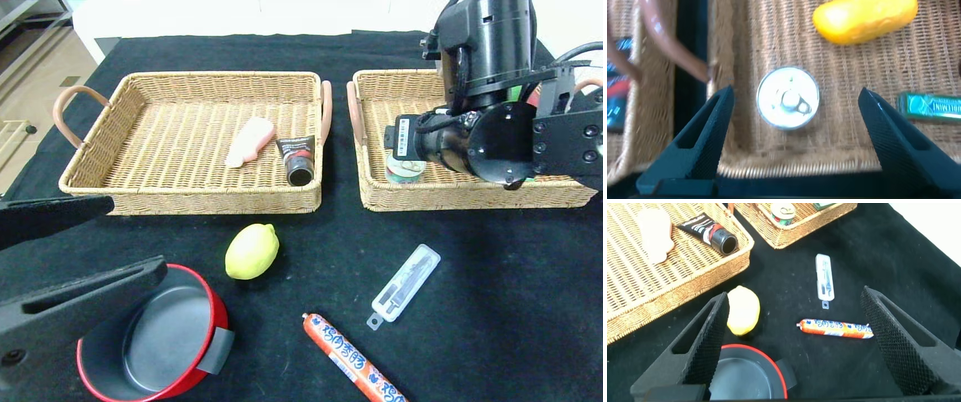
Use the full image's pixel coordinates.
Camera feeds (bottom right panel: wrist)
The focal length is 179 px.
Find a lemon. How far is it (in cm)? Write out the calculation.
Position in the image: (743, 310)
Edges: (743, 286), (743, 335)
Size in pixels = 335 - 286 = 49 px
Real size ≈ 8.4 cm
Distance = focal length * real size / size in pixels = 179 * 8.4 / 49 = 30.7 cm
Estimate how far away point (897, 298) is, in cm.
47.3
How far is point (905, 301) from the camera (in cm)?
47.5
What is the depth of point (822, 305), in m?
0.404
